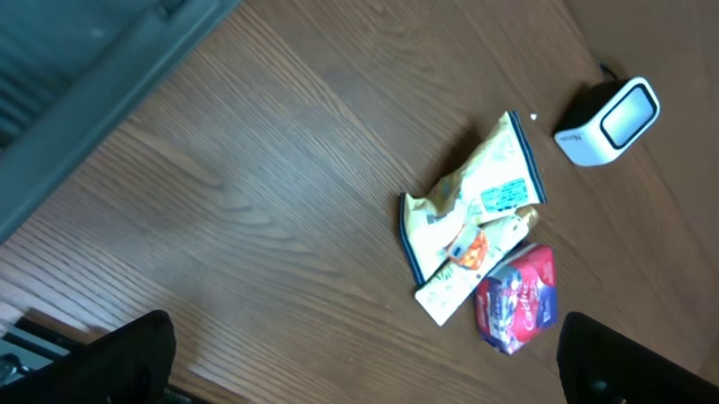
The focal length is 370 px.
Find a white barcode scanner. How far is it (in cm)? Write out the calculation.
Pixel: (612, 112)
Edges: (583, 94), (631, 142)
Apparent size = √((631 - 583)² + (142 - 94)²) = 68 px
True size ≈ 10.4 cm
Distance = focal length · true size / apparent size = 370 · 10.4 / 68 = 56.6 cm
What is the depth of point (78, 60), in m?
0.331
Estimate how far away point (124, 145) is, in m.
0.349
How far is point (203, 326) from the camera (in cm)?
39.9
